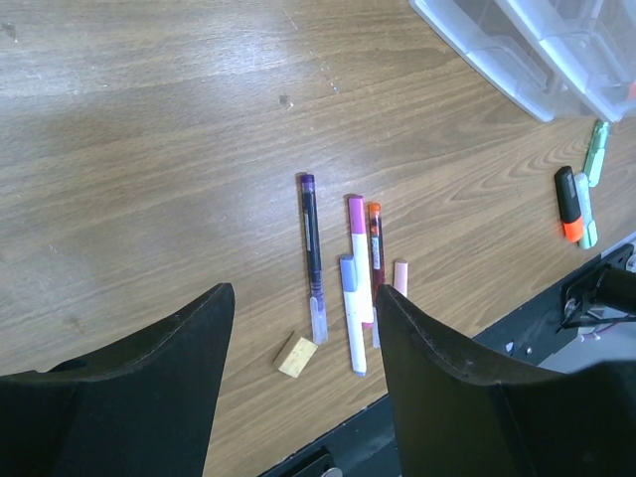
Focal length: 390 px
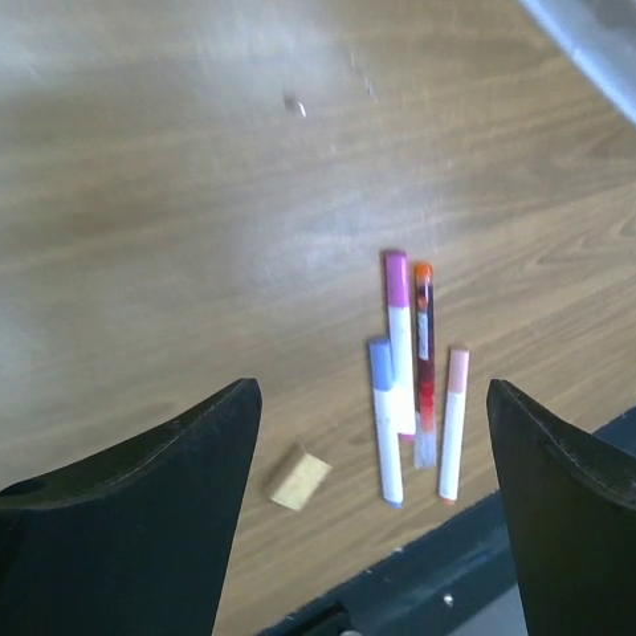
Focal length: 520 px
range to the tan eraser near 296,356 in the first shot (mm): 317
